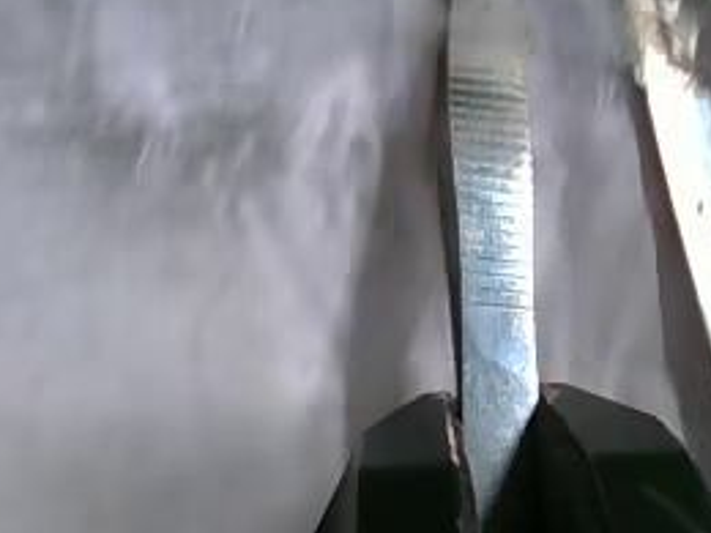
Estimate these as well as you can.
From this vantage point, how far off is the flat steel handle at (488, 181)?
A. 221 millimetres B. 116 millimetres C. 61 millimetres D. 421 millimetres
B
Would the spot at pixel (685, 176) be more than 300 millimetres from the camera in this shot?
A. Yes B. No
B
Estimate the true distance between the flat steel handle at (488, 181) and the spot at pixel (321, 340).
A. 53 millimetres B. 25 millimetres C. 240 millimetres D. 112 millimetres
B
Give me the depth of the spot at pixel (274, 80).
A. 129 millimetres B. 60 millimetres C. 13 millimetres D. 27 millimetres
A
